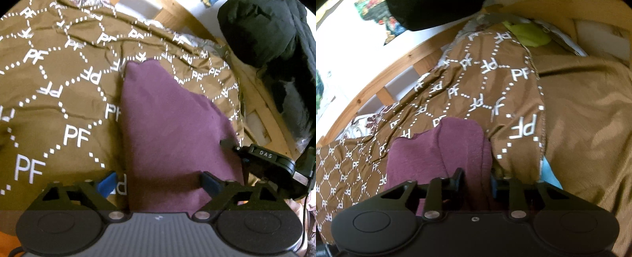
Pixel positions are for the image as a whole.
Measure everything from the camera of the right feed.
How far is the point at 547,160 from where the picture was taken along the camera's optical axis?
132 millimetres

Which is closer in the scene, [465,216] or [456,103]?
[465,216]

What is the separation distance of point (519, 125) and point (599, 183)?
107mm

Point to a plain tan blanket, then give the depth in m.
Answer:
(588,122), 0.118 m

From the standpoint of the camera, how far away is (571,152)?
118mm

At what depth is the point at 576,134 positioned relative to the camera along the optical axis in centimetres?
12.1

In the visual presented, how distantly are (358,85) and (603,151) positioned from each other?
0.770 m

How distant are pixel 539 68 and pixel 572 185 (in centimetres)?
17.4

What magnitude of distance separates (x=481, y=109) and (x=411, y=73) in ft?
1.346

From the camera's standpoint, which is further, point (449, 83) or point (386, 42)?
point (386, 42)

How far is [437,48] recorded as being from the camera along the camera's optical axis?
451 mm

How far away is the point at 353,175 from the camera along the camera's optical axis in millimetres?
365

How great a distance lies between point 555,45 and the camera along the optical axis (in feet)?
0.745

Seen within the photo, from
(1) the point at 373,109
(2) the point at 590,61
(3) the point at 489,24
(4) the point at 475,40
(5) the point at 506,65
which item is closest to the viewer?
(2) the point at 590,61

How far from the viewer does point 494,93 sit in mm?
228

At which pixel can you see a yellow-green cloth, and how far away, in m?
(529, 35), 0.238 m

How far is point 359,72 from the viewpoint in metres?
0.443

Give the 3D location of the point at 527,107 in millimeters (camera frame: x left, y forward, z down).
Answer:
(-60, 163, -34)

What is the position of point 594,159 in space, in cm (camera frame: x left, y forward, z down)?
(-10.2, 9.7, 2.0)
